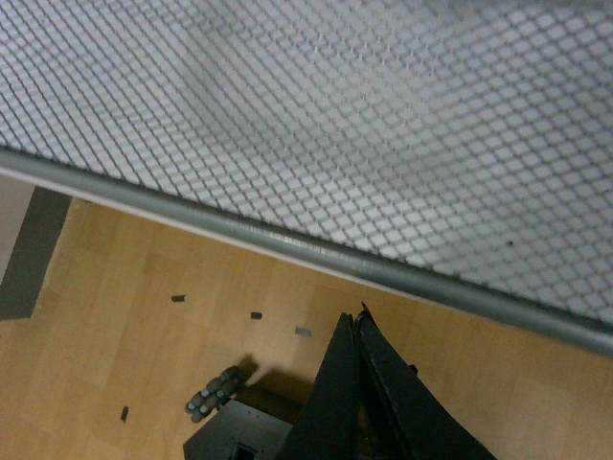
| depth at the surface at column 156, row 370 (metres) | 1.010 |
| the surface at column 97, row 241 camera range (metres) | 1.083 |
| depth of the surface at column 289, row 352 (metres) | 0.933 |
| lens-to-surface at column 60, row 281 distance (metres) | 1.098 |
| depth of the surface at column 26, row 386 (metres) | 1.094 |
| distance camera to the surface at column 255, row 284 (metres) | 0.964 |
